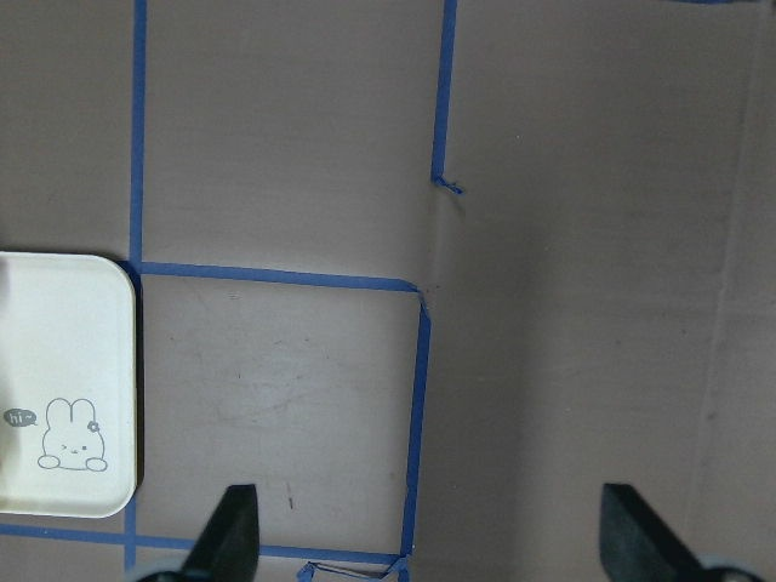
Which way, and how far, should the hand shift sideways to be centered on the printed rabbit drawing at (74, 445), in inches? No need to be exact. left by 11in
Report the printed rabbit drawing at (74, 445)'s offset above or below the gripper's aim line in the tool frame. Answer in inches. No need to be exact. down by 4in
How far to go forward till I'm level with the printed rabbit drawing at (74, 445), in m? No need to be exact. 0.31m
